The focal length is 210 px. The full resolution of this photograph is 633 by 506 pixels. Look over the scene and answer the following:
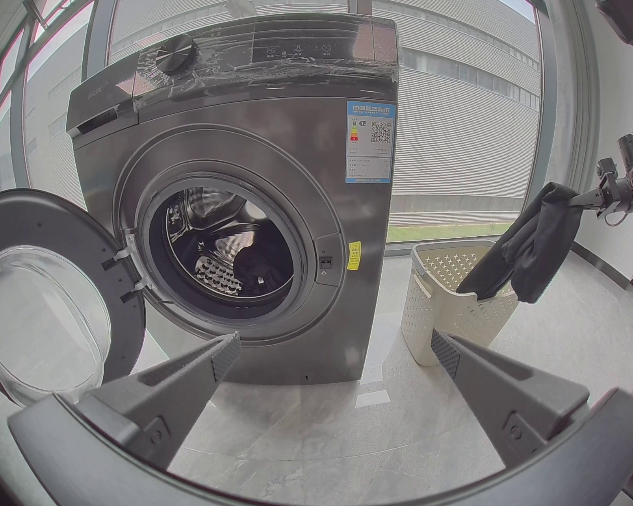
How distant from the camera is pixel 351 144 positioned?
241 mm

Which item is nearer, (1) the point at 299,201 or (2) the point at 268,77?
(2) the point at 268,77

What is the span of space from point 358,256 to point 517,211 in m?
1.765

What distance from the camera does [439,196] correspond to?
108.6cm

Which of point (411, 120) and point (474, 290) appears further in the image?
point (411, 120)

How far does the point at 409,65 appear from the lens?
0.711 m

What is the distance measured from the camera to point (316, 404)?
0.530 metres

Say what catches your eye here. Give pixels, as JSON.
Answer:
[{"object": "drum", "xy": [225, 245]}]

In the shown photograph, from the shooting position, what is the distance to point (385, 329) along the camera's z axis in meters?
0.748

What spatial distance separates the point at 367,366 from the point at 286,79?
75.8cm

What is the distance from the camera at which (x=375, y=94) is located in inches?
8.11

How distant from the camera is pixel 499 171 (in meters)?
0.993

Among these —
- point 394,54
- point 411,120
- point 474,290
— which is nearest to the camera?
point 394,54

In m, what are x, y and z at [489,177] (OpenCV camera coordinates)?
(1.149, -0.479, 1.019)

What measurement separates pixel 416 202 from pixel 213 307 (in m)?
1.146

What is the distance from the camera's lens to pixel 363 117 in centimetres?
22.2

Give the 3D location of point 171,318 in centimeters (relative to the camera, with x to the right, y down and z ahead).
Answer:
(-34.5, 16.1, 42.5)

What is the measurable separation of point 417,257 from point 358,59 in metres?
0.505
